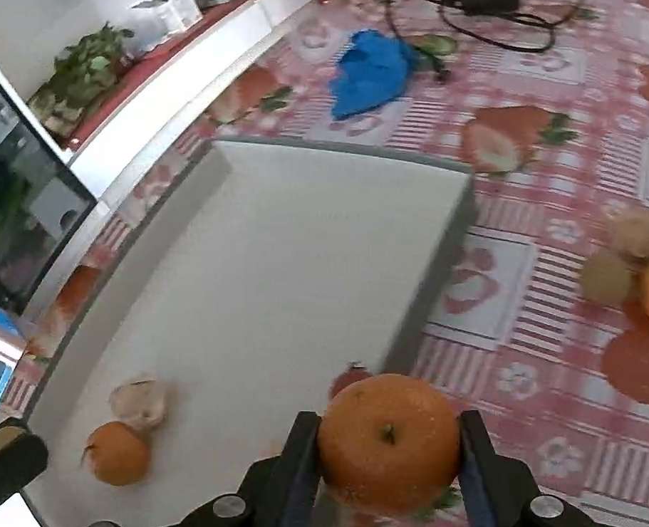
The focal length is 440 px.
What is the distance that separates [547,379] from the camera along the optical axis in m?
0.176

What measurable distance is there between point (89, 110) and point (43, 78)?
25.1 cm

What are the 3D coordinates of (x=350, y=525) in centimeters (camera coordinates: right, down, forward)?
(0.9, 11.5, 16.9)

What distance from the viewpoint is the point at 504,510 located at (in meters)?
0.069

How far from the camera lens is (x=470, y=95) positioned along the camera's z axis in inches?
12.60

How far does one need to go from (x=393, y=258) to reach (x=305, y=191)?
92 millimetres

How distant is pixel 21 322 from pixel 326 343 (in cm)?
144.8

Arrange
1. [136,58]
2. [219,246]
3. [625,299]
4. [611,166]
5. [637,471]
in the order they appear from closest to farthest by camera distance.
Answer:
[637,471], [625,299], [611,166], [219,246], [136,58]

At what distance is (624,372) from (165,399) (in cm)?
24.7

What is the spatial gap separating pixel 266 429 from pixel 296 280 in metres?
0.089

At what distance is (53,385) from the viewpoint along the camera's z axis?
0.821ft

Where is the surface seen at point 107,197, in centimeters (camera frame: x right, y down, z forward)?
(-82.4, -26.2, 151.3)

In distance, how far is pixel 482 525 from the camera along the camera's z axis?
0.238 feet

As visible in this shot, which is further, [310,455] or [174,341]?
[174,341]

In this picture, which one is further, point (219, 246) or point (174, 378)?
point (219, 246)

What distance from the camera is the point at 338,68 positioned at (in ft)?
1.349

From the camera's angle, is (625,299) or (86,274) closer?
(625,299)

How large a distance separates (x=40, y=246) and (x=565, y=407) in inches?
64.50

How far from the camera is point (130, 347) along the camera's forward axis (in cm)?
27.5

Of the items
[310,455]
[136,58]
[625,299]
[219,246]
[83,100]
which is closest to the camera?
[310,455]

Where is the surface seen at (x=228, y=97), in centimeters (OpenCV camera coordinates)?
(-9.2, -15.4, 38.1)

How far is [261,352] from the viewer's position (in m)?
0.236

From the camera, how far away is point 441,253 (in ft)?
0.679
